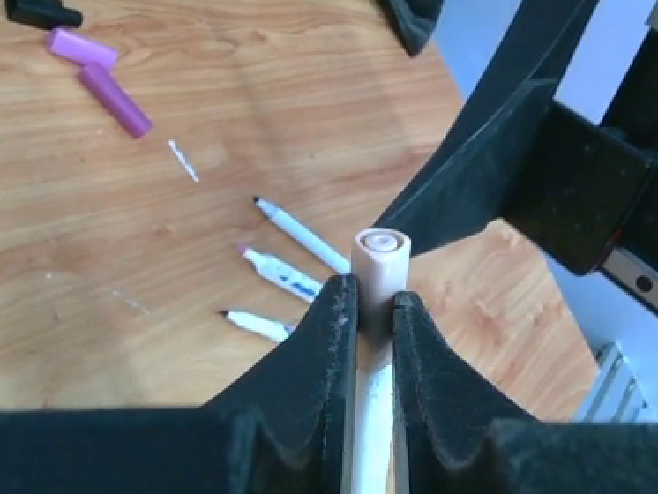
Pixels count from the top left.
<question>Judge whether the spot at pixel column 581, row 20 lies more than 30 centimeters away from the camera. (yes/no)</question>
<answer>No</answer>
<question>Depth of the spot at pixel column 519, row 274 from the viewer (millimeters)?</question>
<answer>Roughly 614 millimeters.</answer>
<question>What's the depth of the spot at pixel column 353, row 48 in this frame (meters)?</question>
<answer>The depth is 0.551 meters.</answer>
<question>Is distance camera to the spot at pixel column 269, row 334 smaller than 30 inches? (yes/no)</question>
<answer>Yes</answer>
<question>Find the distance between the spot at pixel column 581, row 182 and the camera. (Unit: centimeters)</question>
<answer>Its depth is about 22.8 centimeters.</answer>
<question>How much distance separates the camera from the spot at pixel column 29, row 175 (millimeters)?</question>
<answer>About 306 millimeters from the camera.</answer>
